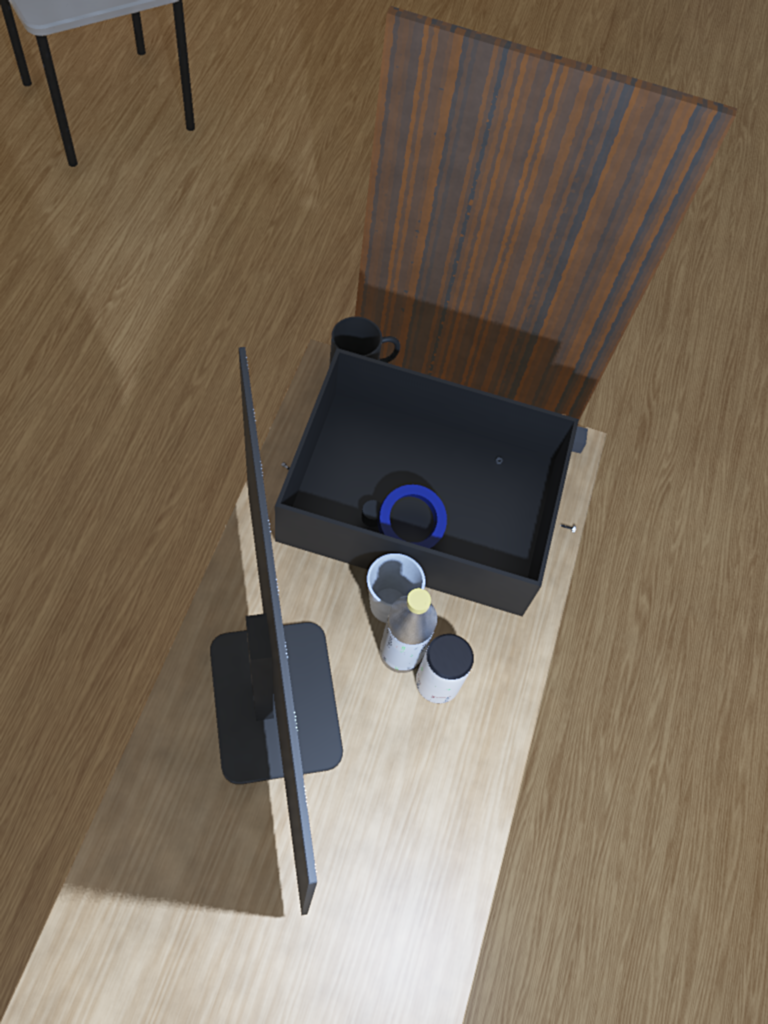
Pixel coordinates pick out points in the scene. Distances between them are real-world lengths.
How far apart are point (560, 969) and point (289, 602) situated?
107.5cm

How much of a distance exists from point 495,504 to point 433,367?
0.742 m

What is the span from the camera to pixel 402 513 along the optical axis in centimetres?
150.6

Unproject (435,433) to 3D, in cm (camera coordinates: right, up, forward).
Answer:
(8.7, 13.2, 158.2)

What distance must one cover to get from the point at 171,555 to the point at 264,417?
0.453 m

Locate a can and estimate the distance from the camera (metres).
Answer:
(444,668), 1.269 metres

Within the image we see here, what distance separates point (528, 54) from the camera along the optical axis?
1.458 metres

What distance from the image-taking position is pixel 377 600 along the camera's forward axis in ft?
4.377

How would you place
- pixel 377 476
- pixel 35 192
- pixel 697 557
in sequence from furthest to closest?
pixel 35 192, pixel 697 557, pixel 377 476

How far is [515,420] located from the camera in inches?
59.81

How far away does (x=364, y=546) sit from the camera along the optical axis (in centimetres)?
139.1

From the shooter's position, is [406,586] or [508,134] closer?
[406,586]

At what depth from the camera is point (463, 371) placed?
2172 millimetres

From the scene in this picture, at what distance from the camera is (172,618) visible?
219.3 centimetres

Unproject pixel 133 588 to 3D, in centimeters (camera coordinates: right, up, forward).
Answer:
(-59.1, -18.0, 221.7)

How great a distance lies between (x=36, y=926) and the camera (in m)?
1.873

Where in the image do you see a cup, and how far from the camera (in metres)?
(392, 582), 1.428 metres

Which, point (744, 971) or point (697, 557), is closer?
point (744, 971)

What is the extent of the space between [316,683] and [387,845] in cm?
24.3
